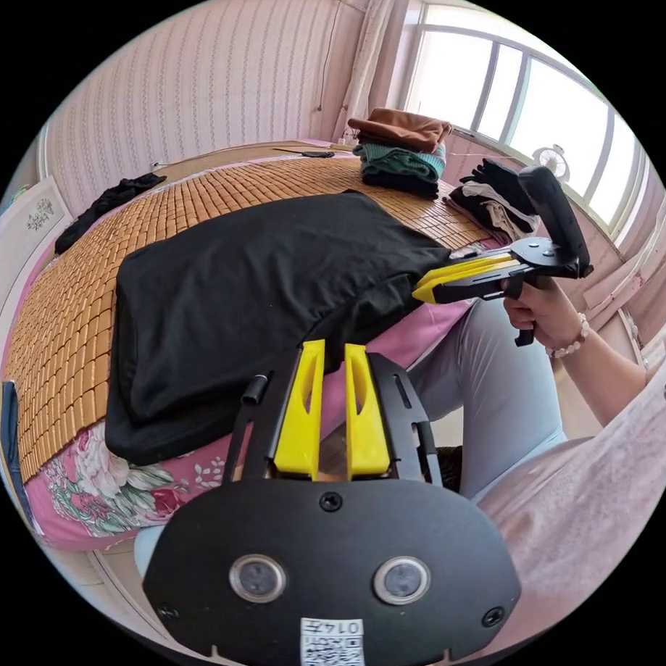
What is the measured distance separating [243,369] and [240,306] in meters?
0.070

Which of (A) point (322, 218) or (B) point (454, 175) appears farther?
(B) point (454, 175)

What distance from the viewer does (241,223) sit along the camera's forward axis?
10.67 inches

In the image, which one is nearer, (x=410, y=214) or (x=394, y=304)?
(x=394, y=304)

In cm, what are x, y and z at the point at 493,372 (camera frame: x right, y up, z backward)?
(28.4, -6.8, -28.8)

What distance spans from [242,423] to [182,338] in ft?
0.466

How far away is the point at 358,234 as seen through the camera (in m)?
0.288

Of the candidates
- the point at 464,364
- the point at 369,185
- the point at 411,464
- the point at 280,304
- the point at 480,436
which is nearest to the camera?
the point at 411,464

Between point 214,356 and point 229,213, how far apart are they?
26.2cm

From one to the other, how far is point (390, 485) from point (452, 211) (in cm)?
73.8

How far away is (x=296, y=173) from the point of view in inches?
22.24

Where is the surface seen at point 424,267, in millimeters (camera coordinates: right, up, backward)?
(124, 92, -255)

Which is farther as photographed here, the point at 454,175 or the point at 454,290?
the point at 454,175

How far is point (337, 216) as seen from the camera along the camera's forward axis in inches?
12.34

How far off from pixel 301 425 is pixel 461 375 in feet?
1.333

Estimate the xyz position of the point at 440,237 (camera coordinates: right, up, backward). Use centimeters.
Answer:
(22.8, 20.7, -37.5)

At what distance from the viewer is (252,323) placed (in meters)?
0.185

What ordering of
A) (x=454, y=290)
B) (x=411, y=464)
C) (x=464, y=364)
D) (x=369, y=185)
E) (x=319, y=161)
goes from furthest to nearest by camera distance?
(x=319, y=161), (x=369, y=185), (x=464, y=364), (x=454, y=290), (x=411, y=464)

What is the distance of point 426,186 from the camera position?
19.60 inches

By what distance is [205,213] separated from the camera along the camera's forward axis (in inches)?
14.26

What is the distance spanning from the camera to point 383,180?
1.737ft

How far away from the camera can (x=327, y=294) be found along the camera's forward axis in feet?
0.704

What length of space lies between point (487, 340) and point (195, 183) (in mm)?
979
